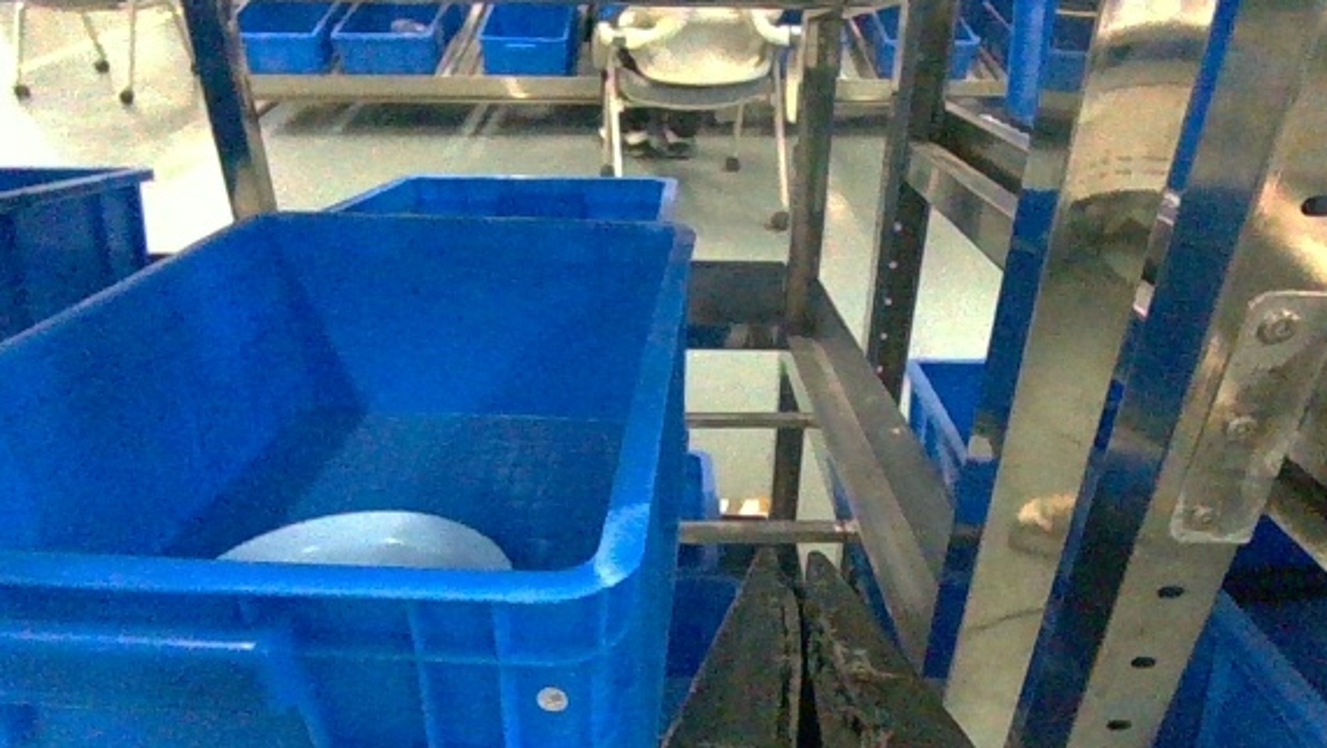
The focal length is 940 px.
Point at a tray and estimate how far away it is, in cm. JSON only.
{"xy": [373, 539], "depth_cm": 56.3}
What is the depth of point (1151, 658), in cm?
48.2
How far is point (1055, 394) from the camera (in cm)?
36.6
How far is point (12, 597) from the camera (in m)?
0.29
